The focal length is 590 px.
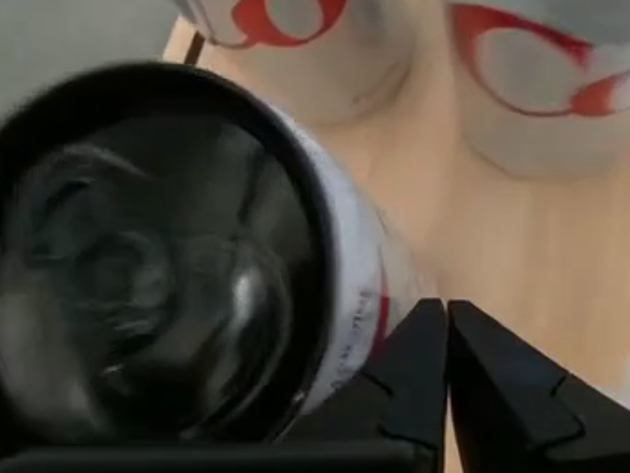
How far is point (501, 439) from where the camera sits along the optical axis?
69 mm

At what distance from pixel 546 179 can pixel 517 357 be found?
140mm

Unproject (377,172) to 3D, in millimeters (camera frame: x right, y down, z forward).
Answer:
(24, -24, 221)

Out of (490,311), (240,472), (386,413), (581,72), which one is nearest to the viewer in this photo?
(240,472)

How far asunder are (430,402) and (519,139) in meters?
0.121

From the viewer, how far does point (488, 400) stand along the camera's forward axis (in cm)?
7.3

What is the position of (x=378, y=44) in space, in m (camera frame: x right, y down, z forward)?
(0.021, -0.062, 0.189)

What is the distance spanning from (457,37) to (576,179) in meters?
0.092

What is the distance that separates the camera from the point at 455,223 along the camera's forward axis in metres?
0.209

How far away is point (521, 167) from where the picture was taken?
19.4 centimetres

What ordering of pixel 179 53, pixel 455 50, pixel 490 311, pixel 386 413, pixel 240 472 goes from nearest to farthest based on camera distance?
1. pixel 240 472
2. pixel 386 413
3. pixel 455 50
4. pixel 490 311
5. pixel 179 53

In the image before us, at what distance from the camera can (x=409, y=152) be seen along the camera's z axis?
0.717ft

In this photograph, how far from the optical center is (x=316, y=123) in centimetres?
22.4

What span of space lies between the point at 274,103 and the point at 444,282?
88 mm

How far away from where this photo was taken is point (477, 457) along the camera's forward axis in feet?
0.262

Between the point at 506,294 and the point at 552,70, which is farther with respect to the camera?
the point at 506,294

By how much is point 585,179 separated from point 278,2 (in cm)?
12.2

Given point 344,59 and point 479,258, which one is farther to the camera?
point 479,258

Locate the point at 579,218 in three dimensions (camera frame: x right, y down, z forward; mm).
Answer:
(92, -6, 196)

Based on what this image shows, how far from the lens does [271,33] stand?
0.515 ft

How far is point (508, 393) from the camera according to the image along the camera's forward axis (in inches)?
2.67

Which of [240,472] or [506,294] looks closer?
[240,472]
